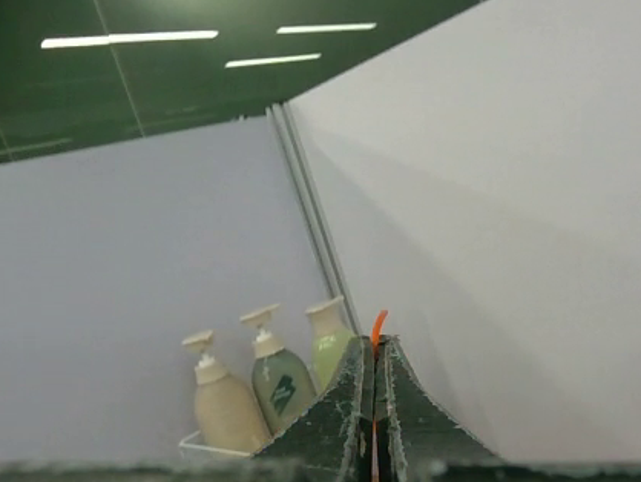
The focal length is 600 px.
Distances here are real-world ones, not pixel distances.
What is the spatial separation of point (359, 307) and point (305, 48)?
2.701 feet

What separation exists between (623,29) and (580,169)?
17.1 centimetres

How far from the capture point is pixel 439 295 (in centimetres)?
98.5

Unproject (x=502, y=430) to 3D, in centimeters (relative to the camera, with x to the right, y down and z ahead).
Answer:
(30.4, 31.7, 96.0)

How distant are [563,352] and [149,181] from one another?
0.670m

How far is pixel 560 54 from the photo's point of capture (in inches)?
28.94

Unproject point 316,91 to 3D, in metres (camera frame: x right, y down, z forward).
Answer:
(-0.004, -0.259, 1.069)

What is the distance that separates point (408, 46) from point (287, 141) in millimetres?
316

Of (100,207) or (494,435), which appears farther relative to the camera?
(494,435)

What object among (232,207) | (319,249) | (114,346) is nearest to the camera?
(114,346)

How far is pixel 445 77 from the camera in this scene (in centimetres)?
87.0

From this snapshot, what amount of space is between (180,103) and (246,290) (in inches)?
51.31

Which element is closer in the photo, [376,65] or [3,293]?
[3,293]

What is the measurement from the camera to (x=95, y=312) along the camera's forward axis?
2.815 feet

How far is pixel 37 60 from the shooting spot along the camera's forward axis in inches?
105.75

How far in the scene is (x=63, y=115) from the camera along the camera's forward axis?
266.9cm

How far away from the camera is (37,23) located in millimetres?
2590

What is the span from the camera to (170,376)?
0.902 meters

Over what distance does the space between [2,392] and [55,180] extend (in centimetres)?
28.8

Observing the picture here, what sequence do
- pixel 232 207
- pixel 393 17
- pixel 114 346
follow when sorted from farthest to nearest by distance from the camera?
pixel 393 17 → pixel 232 207 → pixel 114 346

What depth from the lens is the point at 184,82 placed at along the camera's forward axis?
2.087 meters

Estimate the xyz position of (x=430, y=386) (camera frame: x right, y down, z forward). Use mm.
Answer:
(200, 263, 1061)

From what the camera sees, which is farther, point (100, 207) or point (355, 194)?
point (355, 194)
